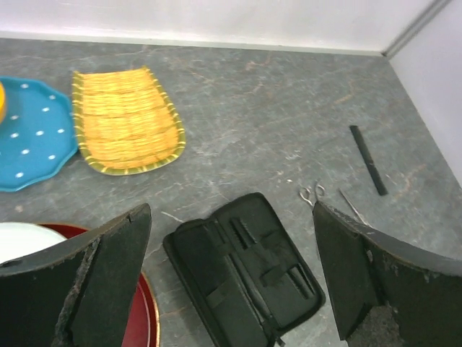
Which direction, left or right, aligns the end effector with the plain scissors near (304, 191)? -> Right.
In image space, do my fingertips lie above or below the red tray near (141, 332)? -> Above.
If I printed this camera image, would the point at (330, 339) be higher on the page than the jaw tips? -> No.
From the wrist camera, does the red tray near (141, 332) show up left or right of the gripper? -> Left.
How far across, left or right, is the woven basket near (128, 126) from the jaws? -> Left by 18.6 cm.
